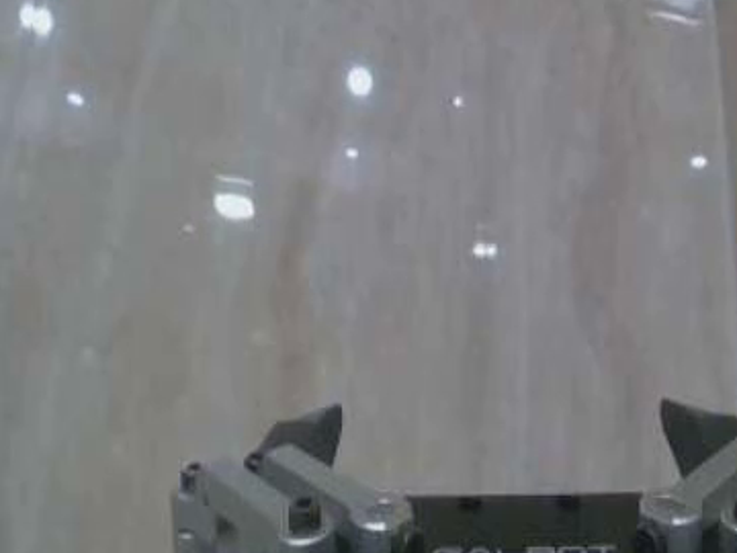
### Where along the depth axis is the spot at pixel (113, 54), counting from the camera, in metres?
About 0.538 metres

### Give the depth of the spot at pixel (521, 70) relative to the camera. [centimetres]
About 56.4 centimetres

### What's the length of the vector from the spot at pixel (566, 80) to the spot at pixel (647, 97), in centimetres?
About 7.7 centimetres

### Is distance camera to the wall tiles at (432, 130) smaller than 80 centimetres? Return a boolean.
True

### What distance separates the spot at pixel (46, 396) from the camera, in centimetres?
About 46.6 centimetres

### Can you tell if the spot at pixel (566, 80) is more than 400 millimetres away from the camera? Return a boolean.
True

